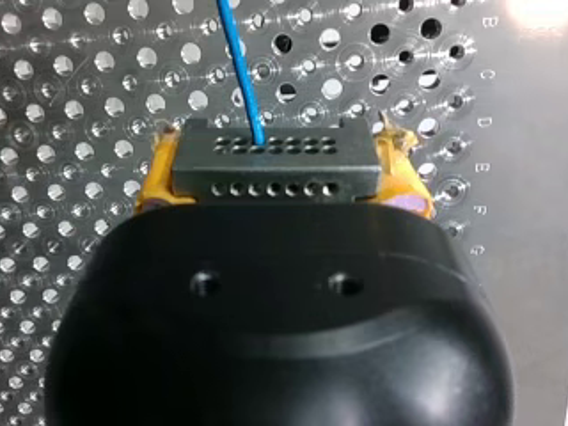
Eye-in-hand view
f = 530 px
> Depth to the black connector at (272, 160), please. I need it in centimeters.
12.3 centimeters
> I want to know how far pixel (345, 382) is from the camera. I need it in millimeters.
69 millimeters
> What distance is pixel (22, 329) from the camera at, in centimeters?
30.3 centimeters
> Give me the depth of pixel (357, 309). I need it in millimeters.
74 millimeters
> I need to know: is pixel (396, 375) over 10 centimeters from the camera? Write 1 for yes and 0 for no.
0
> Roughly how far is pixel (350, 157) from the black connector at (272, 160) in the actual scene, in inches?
0.7 inches
